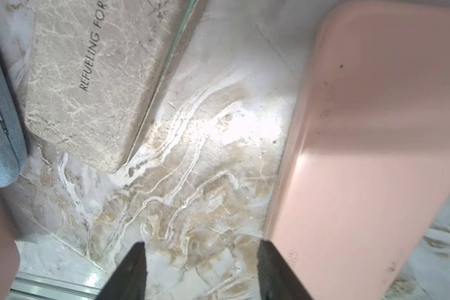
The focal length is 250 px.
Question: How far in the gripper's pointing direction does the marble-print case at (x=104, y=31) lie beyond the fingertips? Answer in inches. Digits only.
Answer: 2.2

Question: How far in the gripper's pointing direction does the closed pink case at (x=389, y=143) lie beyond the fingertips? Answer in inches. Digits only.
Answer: 1.1

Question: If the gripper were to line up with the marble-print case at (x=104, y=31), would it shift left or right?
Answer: left

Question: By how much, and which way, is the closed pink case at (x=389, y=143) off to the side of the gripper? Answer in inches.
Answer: 3.1 to the right

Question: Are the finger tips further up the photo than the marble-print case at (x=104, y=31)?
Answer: no

